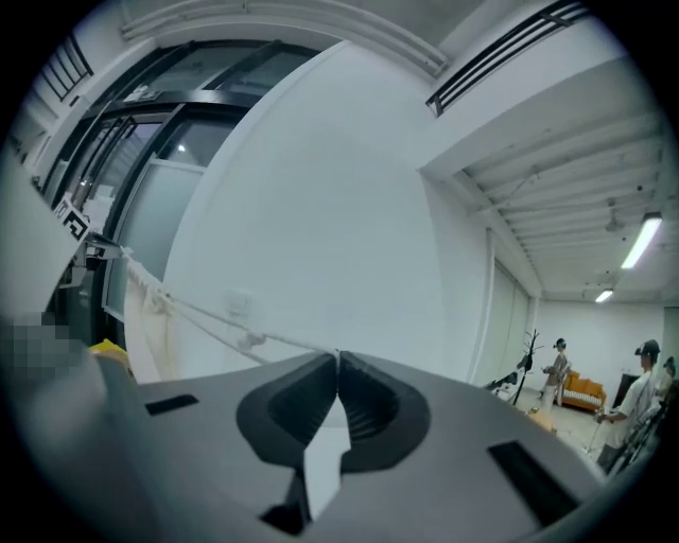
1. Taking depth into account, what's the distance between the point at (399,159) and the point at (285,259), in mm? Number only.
986
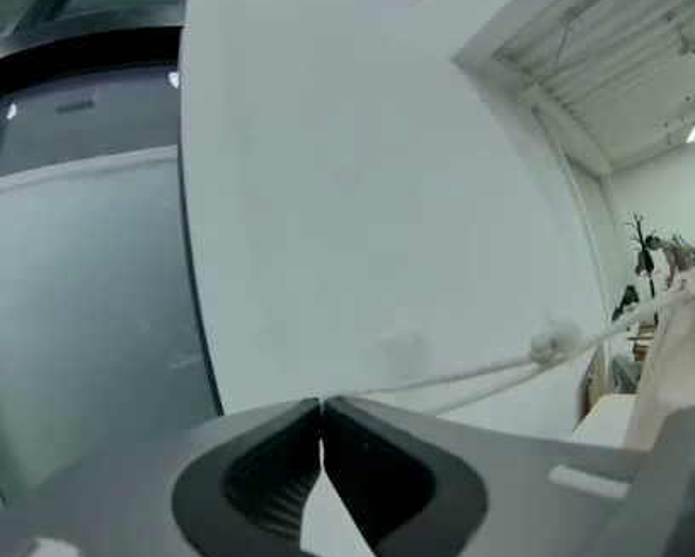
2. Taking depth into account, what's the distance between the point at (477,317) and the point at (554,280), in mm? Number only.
651
